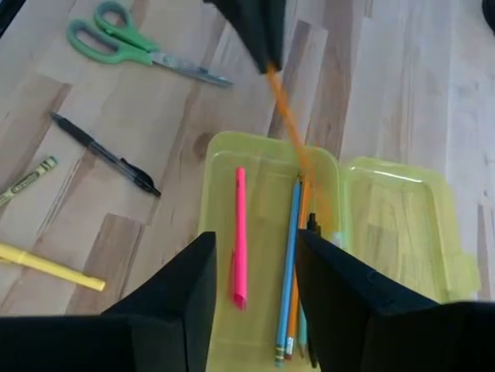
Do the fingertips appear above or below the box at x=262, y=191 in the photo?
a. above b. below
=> b
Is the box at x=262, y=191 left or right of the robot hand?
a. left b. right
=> b
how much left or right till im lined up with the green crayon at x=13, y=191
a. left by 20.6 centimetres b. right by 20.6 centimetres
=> a
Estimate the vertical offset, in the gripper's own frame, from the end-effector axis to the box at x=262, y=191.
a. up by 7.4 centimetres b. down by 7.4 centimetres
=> b
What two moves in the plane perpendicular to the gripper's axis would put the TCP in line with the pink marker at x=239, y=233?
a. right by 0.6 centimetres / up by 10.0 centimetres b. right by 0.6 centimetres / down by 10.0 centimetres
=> b
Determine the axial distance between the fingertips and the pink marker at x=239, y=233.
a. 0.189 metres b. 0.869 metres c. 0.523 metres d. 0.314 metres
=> a
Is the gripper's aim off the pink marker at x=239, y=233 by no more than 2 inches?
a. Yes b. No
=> b
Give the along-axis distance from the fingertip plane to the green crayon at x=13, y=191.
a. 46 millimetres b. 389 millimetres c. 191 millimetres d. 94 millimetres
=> c
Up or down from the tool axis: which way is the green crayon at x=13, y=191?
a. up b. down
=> b
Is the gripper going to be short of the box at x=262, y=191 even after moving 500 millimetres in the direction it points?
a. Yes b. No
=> b
